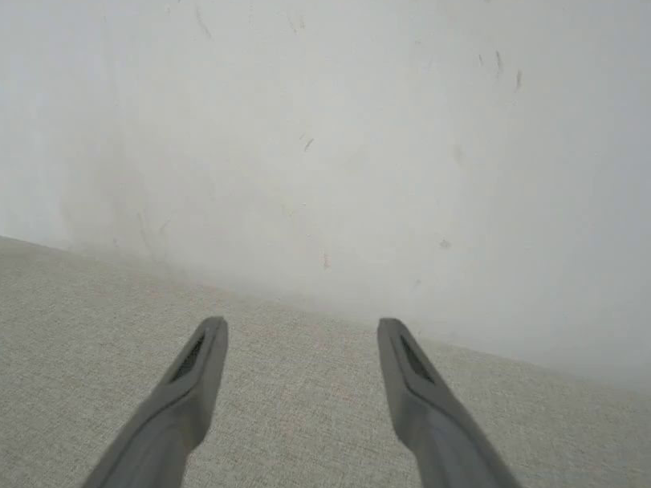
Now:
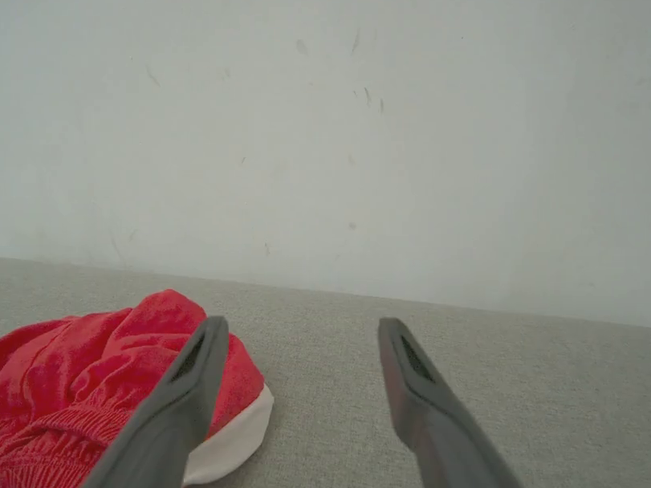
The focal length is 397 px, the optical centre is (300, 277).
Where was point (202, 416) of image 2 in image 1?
on the gripper
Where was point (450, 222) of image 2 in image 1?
[584, 266]
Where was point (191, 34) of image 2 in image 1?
out of view
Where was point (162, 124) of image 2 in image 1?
[209, 99]
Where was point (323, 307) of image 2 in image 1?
hidden
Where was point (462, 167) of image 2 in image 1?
[619, 192]
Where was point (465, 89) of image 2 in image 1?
[647, 78]
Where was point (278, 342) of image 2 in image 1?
[333, 448]
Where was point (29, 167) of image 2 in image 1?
[56, 140]
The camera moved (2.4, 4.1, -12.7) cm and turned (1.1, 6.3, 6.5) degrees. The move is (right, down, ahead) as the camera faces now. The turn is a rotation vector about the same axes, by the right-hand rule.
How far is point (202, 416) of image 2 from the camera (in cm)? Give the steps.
In image 1: it moves with the camera, so can't triangulate
Estimated depth ≈ 8.6 cm
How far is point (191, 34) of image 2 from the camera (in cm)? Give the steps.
In image 1: out of view, so can't triangulate
Estimated depth ≈ 47.9 cm
